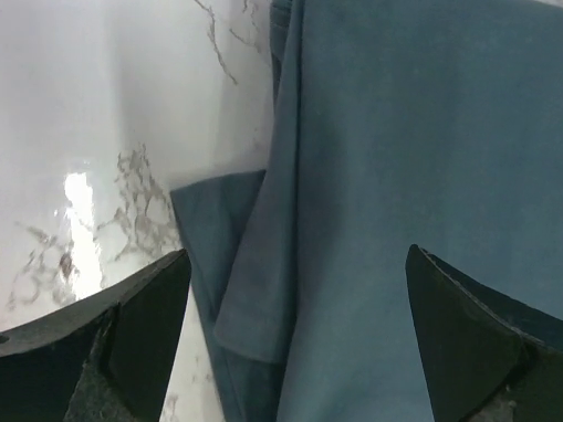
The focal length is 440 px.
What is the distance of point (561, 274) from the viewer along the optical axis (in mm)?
204

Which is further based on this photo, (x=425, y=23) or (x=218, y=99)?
(x=218, y=99)

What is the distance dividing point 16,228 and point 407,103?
0.525 ft

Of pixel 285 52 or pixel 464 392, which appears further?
pixel 285 52

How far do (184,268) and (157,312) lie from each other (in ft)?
0.089

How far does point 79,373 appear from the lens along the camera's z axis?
0.256ft

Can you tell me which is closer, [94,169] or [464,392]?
[464,392]

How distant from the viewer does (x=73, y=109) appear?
0.167 metres

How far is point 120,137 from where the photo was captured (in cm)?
17.3

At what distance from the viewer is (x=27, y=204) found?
0.171 meters

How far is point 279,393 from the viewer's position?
0.196m

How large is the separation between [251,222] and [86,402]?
0.336 feet

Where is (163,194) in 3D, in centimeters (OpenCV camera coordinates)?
(-4.9, -0.7, 18.2)

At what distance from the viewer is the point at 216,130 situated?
0.591 ft

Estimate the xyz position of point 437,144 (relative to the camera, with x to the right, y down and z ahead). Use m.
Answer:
(0.064, -0.027, 0.174)

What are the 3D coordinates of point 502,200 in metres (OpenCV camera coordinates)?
(0.098, -0.005, 0.187)

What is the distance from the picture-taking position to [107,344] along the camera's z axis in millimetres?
89

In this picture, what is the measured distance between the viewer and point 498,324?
81mm

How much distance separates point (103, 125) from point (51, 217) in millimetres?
42

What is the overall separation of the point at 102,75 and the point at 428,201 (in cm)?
13.9

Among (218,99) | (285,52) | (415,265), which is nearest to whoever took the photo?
(415,265)

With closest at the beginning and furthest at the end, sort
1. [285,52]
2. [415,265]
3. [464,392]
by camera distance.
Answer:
1. [464,392]
2. [415,265]
3. [285,52]
